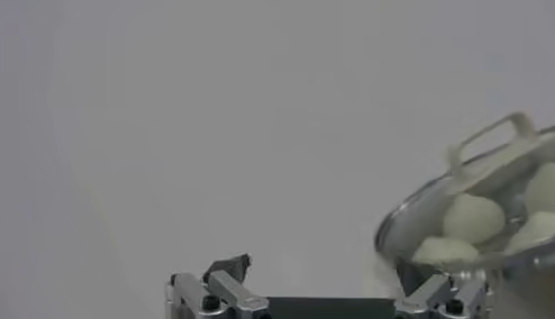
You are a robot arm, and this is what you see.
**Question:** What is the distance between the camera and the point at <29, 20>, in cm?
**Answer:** 68.3cm.

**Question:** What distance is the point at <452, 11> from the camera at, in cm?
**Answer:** 61.8cm.

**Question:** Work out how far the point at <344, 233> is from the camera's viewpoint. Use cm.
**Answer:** 66.1cm.

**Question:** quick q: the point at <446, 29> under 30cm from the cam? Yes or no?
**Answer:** No.

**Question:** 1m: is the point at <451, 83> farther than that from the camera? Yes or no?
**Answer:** No.

